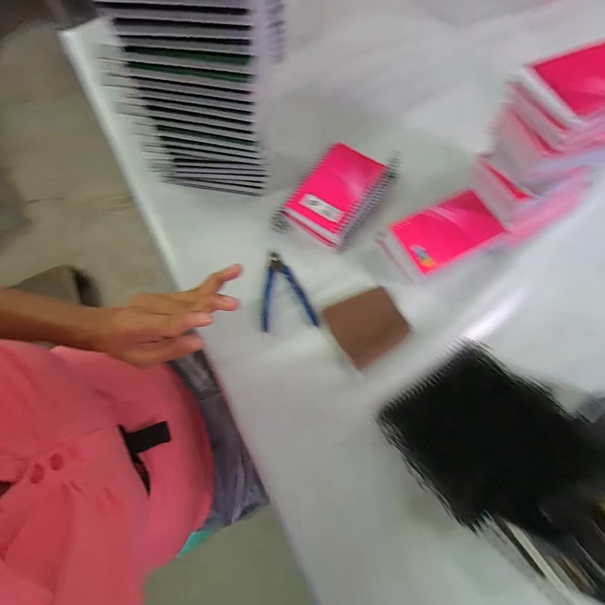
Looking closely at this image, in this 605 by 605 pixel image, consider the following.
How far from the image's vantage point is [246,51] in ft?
0.924

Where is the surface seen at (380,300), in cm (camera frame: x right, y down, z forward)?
(10.2, -0.3, 39.6)

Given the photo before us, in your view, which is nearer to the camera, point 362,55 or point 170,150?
point 170,150

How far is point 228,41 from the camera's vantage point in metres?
0.275

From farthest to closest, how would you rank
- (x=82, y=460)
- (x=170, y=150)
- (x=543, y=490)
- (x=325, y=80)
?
(x=325, y=80) → (x=170, y=150) → (x=543, y=490) → (x=82, y=460)

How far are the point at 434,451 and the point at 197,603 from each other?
39.3cm

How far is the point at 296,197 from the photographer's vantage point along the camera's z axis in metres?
0.404

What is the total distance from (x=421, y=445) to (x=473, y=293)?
0.693ft

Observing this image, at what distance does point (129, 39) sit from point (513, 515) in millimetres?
568

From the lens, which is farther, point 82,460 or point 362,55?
point 362,55

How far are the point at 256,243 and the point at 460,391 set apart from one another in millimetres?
320

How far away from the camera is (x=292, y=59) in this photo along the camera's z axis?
1.770 ft

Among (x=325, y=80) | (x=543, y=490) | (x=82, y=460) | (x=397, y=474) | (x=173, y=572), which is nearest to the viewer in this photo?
(x=82, y=460)

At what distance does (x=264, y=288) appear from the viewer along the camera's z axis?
413mm

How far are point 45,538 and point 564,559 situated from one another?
15.39 inches

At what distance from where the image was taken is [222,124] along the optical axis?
1.115ft

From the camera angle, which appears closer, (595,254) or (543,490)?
(543,490)

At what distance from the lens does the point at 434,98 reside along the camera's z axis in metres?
0.522

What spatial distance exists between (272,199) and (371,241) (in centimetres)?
16.2

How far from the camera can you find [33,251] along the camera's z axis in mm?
1443

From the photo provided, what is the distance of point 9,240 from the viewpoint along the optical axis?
1435 mm

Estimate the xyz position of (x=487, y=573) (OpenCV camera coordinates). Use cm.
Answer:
(18.5, 27.1, 30.4)

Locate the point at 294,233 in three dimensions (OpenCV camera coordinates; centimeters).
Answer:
(-1.2, -9.7, 42.6)
